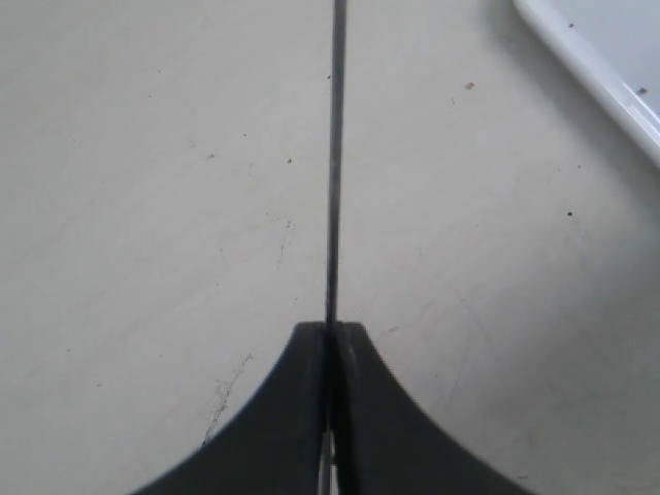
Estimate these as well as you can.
Operator: How far into the scene is the point at (631, 466), counting from the camera in centimeters? A rough figure will do. Say it as you would aloud.
Robot: Twenty-two centimetres
Operator: At what distance from the camera does the point at (560, 158) appear in centimeters? A rough figure will do. Say it as you would aloud.
Robot: Twenty-five centimetres
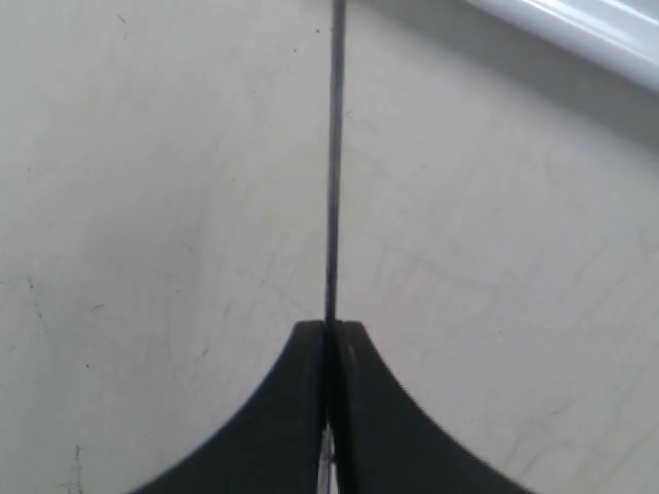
Operator: How far into the scene is the point at (455, 403), counting from the camera in centimeters? A rough figure will do. Say it as you would aloud.
Robot: Seventeen centimetres
Operator: At what distance from the camera does the point at (125, 155) appear in centimeters? A rough figure will do. Say it as you would aloud.
Robot: Eighteen centimetres
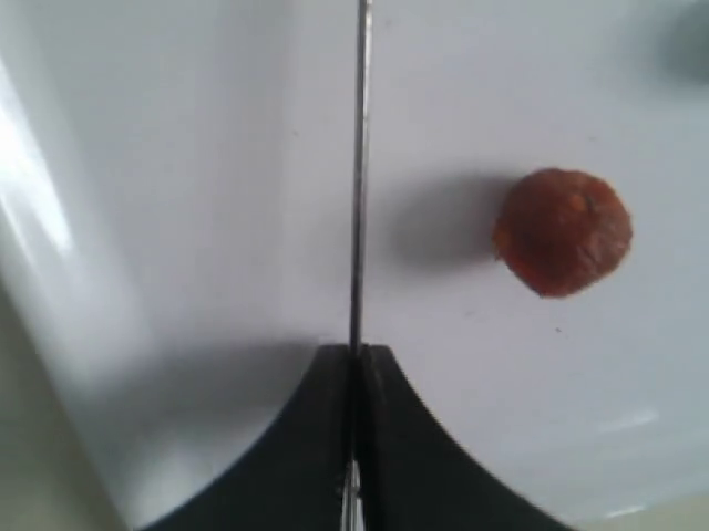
Operator: How far into the scene is the point at (626, 313), counting from the camera in centimeters? A rough figure will do. Say it as you would aloud.
Robot: Fourteen centimetres
Operator: At what distance from the camera does the point at (85, 448) appear in centimeters? A rough figure will do. Say it as you would aloud.
Robot: Thirteen centimetres
